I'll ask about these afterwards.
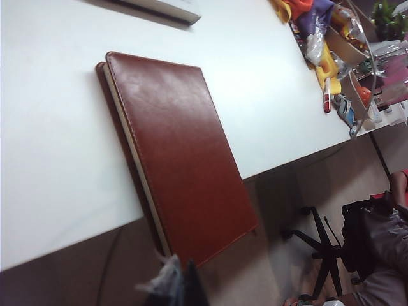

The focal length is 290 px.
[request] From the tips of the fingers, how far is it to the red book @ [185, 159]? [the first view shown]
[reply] approx 20.6 centimeters
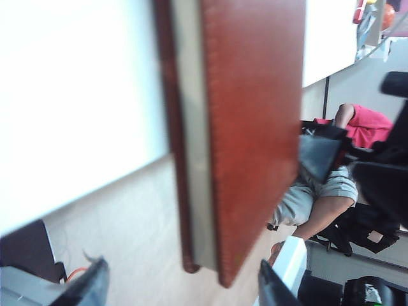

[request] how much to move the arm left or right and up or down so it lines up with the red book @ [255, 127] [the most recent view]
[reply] Just 3.0 centimeters right and 2.6 centimeters up.
